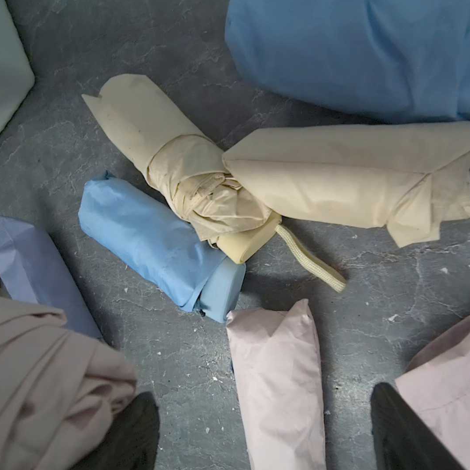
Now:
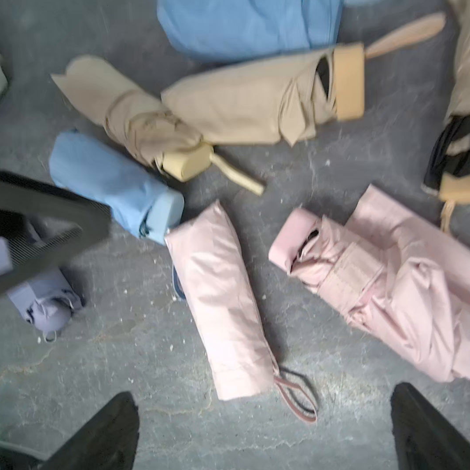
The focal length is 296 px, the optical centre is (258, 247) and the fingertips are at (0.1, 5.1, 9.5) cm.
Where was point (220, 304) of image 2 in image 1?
[286, 441]
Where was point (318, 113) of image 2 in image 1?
[450, 212]
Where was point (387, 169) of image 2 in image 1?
out of view
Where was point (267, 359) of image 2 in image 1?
out of view
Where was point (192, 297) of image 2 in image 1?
[251, 418]
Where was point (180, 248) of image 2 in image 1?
[248, 355]
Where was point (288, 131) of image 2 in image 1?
[399, 231]
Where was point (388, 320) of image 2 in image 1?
out of view
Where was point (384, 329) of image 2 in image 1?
out of view
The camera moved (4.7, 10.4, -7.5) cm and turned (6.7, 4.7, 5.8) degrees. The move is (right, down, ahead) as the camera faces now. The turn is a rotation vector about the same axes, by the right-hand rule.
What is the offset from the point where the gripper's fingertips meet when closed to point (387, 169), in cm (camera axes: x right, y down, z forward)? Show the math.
Same point in image 1: out of view, so can't triangulate
Estimated depth: about 27.3 cm
Right of the camera: about 11.9 cm
Down from the camera: about -6.7 cm
Offset = (right, down, depth) - fingertips = (11.9, -6.7, 27.3) - (0.1, 5.1, 9.5) = (11.8, -11.8, 17.8) cm
Is that point where the fingertips would close? no
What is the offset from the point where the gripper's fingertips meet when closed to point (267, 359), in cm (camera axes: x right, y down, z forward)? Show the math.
Same point in image 1: out of view, so can't triangulate
Estimated depth: about 28.3 cm
Right of the camera: about 0.9 cm
Down from the camera: about 10.0 cm
Offset = (right, down, depth) - fingertips = (0.9, 10.0, 28.3) - (0.1, 5.1, 9.5) = (0.8, 4.9, 18.8) cm
Is that point where the fingertips would close? no
